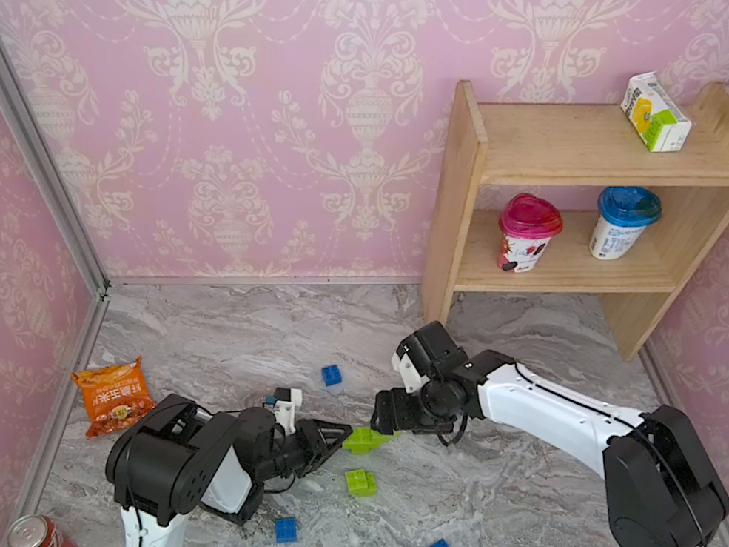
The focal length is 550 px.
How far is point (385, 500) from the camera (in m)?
0.913
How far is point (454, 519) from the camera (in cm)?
89.2
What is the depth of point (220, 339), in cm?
112.8
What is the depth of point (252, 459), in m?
0.798
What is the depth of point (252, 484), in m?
0.783
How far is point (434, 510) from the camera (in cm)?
90.2
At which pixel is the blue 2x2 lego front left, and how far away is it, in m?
(288, 531), 0.862 m
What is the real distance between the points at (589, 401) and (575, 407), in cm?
1.7
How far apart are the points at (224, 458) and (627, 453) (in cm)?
40.7
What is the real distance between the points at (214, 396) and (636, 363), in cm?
83.2
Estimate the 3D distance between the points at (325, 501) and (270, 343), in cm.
35.1
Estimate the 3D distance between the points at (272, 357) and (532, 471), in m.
0.524
